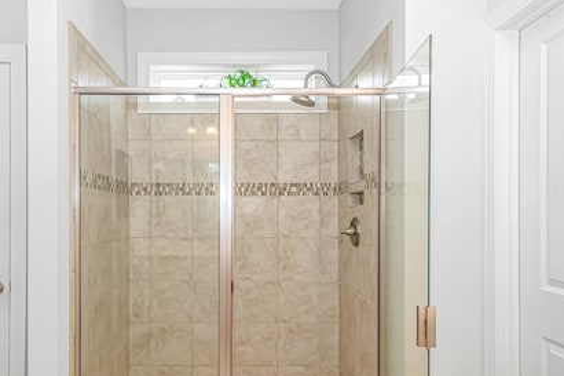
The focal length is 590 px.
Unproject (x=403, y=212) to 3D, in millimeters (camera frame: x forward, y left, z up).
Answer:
(2317, -468, -97)

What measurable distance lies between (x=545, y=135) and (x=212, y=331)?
157cm

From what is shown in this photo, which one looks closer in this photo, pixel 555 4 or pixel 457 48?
pixel 555 4

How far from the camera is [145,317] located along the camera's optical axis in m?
2.63

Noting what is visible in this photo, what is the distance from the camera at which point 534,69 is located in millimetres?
2117

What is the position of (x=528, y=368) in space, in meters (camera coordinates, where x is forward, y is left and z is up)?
(2.14, -0.87, -0.64)

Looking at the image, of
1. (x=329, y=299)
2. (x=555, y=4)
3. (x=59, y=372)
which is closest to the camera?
(x=555, y=4)

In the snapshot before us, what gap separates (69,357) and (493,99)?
6.56 feet

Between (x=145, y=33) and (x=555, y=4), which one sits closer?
(x=555, y=4)

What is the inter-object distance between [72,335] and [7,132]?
101 cm

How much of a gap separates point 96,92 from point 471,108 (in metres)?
1.58

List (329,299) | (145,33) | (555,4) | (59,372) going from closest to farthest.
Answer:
1. (555,4)
2. (59,372)
3. (329,299)
4. (145,33)

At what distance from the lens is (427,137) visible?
2.22 metres

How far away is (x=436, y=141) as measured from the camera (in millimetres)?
2357

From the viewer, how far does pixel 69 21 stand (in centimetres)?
250

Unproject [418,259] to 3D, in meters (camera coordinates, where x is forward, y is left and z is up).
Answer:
(2.27, -0.52, -0.27)

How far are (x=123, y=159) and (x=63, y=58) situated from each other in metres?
0.50

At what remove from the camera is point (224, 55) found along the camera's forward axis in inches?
156

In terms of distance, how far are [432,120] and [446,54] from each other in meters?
0.26

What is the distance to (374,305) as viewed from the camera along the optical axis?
8.53ft

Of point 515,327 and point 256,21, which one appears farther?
point 256,21

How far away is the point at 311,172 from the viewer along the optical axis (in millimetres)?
2739

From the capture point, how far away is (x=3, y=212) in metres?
2.72
